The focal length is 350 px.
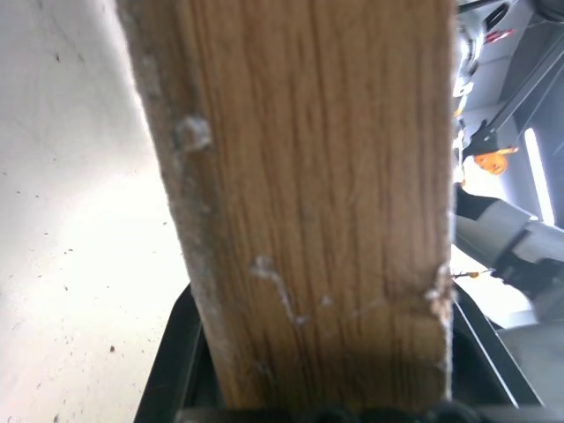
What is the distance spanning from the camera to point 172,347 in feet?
0.221

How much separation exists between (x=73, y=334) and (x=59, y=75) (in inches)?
4.16

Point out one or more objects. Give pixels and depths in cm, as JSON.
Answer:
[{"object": "light wood grain", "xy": [316, 203], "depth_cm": 5.3}]

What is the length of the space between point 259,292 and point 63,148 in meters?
0.125

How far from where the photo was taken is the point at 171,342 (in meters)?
0.069

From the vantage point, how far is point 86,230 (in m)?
0.144

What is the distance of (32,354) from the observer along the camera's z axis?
0.117 m

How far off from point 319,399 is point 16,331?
109mm

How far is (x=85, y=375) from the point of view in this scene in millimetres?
133

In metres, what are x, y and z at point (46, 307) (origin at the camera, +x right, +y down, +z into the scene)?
(-0.085, 0.034, 0.124)

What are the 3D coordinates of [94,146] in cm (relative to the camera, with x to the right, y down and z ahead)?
(-8.4, -3.0, 15.4)

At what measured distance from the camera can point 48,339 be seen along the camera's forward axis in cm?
12.3

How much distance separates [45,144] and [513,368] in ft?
0.531

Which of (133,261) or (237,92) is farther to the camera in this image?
(133,261)

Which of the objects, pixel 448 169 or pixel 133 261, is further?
pixel 133 261

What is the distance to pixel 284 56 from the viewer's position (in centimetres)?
4.5

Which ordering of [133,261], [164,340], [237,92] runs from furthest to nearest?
1. [133,261]
2. [164,340]
3. [237,92]

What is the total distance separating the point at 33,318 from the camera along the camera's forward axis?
0.120 metres
